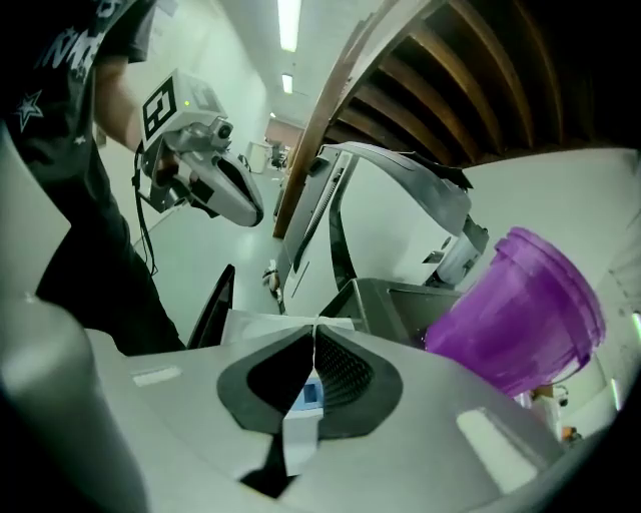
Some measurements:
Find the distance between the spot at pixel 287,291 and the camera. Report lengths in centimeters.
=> 76.6 cm.
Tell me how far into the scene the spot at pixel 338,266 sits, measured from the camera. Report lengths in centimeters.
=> 48.5 cm.
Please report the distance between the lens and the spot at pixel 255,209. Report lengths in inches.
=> 6.2 in.
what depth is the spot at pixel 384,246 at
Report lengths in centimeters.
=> 39.3 cm.
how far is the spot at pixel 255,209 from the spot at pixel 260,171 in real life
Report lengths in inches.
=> 169.5 in.
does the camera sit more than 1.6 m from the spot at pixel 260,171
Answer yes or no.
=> Yes.
